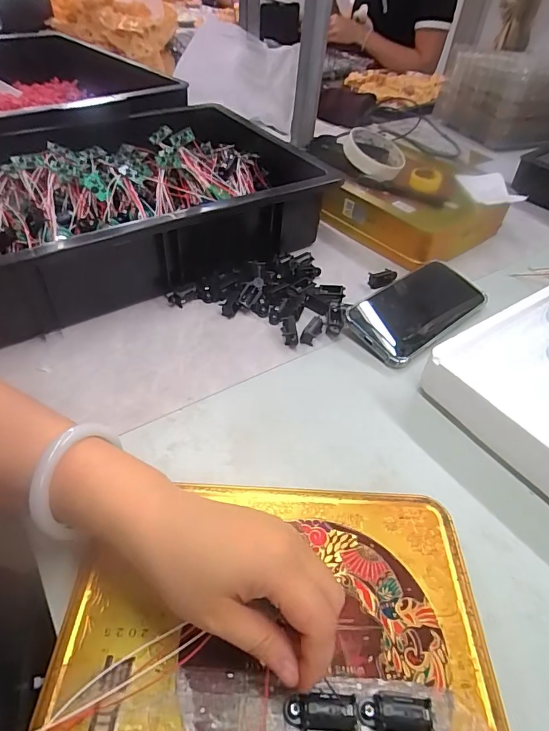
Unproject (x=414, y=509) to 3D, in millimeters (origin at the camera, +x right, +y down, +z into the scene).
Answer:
(97, 100, 301)

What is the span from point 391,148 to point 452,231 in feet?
0.567

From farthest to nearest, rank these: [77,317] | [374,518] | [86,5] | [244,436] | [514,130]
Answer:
[86,5] → [514,130] → [77,317] → [244,436] → [374,518]

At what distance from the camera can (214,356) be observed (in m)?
0.416

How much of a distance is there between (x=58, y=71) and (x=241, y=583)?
3.564ft

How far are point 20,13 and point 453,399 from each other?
1.498 meters

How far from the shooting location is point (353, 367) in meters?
0.406

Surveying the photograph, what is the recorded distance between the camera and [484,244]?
0.581m

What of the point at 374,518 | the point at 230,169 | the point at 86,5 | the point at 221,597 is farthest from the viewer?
the point at 86,5

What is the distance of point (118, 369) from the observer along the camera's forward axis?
1.290 feet

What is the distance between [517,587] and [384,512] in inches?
3.72

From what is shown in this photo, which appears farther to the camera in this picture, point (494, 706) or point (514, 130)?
point (514, 130)

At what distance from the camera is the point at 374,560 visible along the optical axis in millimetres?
275

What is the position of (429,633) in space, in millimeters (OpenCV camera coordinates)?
(89, 154, 249)

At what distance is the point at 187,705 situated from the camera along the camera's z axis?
0.718ft

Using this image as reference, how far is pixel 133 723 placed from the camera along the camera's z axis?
21.3cm

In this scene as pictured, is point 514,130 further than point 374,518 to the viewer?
Yes

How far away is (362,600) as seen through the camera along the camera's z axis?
257 mm

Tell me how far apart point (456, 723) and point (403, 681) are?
0.030 meters

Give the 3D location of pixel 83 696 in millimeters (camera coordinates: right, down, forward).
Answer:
(-96, 167, 218)

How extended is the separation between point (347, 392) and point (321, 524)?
0.129m

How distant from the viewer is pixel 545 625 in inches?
10.56

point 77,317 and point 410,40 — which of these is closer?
point 77,317
